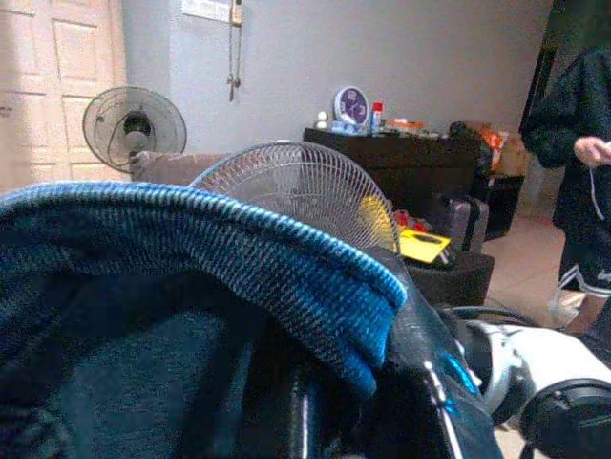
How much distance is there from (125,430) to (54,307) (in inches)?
1.37

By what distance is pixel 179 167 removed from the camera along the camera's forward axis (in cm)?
95.3

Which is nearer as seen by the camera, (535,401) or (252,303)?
(252,303)

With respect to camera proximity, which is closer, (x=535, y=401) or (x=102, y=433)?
(x=102, y=433)

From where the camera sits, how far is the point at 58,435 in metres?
0.09

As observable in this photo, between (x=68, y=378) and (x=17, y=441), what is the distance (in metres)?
0.02

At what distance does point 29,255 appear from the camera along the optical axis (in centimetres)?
6.8

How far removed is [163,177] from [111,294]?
915 mm

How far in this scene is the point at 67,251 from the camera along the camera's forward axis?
69 millimetres

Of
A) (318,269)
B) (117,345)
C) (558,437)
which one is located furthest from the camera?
(558,437)

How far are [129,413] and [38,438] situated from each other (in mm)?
22

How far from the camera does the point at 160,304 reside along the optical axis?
7.9 cm

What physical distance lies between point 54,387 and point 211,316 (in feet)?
0.14

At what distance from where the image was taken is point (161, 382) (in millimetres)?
86

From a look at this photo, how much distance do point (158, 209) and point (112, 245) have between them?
0.046ft

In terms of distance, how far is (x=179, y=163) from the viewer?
951 millimetres

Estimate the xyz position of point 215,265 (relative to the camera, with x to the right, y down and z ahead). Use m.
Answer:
(-0.014, 0.005, 0.062)

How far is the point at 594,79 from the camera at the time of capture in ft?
3.79

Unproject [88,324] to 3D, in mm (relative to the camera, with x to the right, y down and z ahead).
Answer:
(-45, 19, 80)

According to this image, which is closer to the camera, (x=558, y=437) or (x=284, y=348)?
(x=284, y=348)

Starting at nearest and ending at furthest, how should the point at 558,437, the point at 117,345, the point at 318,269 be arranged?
the point at 318,269 → the point at 117,345 → the point at 558,437

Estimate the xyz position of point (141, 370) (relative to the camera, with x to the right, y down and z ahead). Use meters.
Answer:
(-0.036, 0.031, 0.085)

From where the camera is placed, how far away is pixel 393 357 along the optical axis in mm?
61
